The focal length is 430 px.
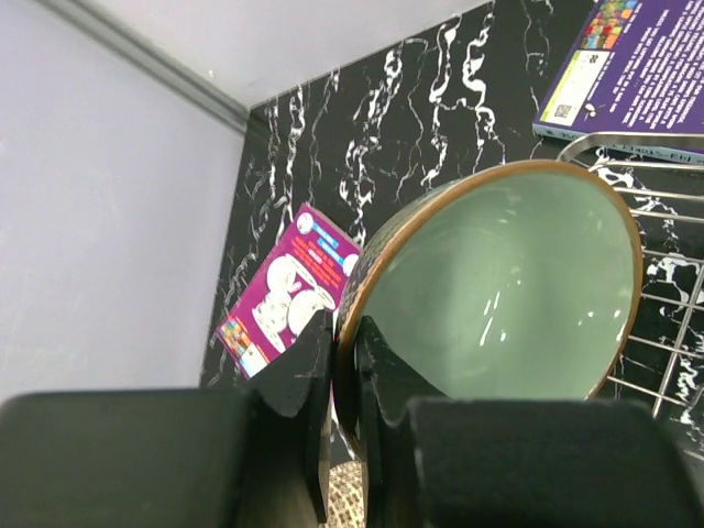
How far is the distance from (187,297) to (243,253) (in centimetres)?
10.0

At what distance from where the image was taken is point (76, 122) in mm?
500

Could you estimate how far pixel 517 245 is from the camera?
176 millimetres

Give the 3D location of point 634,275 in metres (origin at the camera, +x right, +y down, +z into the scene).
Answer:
(0.104, 0.003, 0.158)

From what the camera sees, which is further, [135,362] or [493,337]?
[135,362]

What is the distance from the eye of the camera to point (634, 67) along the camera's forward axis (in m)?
0.336

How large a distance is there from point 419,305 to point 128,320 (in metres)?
0.470

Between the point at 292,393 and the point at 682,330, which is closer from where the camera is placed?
the point at 292,393

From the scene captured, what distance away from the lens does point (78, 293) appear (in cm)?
48.7

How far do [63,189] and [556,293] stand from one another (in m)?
0.526

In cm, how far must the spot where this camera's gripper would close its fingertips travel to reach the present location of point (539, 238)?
8.5

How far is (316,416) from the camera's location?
79 mm

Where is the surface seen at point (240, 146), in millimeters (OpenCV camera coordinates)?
(-180, -193, 681)

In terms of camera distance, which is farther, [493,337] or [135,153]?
[135,153]

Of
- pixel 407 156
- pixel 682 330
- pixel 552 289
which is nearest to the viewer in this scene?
pixel 552 289

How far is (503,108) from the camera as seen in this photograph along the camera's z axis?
419 millimetres

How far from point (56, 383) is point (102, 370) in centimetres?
4.8

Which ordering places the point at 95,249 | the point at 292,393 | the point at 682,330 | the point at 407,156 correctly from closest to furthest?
the point at 292,393 → the point at 682,330 → the point at 407,156 → the point at 95,249

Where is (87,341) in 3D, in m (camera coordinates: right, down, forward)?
(-0.307, 0.085, 0.490)

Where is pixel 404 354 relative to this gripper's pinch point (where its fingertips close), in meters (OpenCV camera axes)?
(0.023, 0.016, 0.028)

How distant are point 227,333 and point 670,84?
19.44 inches

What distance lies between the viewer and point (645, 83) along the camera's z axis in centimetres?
32.8

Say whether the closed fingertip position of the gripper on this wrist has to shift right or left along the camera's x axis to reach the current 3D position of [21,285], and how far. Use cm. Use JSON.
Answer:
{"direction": "left", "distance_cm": 34.6}

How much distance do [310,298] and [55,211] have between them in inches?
11.94

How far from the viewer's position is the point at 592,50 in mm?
360

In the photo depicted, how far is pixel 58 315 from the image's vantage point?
0.469m

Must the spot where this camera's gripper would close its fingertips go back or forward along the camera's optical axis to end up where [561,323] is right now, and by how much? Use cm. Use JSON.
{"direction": "forward", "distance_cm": 2.9}
